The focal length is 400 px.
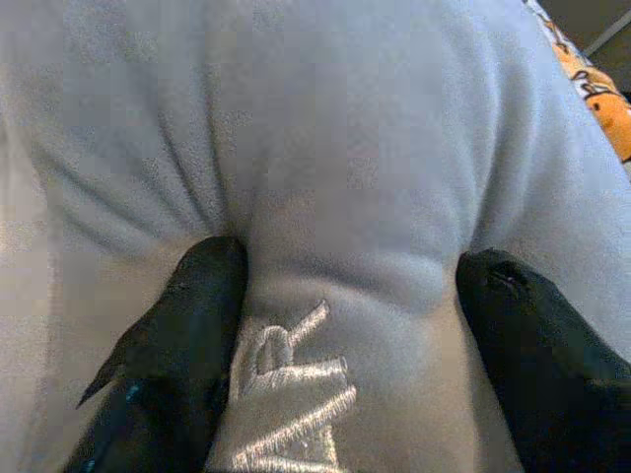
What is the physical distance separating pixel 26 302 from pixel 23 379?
1.8 cm

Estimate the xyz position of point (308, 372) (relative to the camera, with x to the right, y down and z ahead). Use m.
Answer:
(-0.002, 0.025, 0.073)

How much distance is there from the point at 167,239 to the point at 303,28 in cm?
5.8

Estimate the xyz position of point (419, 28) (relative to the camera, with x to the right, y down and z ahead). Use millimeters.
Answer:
(21, -45, 85)

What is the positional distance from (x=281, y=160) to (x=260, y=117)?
0.011 m

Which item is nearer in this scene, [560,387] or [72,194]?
[560,387]

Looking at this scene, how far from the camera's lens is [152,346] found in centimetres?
6.4

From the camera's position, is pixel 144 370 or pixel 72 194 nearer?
pixel 144 370

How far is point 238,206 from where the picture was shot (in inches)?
3.73

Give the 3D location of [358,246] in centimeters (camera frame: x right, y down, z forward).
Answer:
(0.8, 0.2, 8.2)

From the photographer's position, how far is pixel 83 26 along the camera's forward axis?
8.6 cm

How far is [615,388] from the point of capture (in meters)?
0.057

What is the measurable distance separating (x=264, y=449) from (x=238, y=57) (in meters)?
0.076

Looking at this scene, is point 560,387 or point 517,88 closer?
point 560,387

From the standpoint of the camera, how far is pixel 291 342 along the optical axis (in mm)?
77

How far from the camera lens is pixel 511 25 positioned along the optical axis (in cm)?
9.5

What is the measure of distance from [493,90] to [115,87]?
0.086 meters

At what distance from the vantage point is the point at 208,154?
93mm

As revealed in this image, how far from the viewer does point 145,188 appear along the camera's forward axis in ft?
0.312

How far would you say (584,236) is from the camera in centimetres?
10.0

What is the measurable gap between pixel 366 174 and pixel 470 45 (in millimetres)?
40
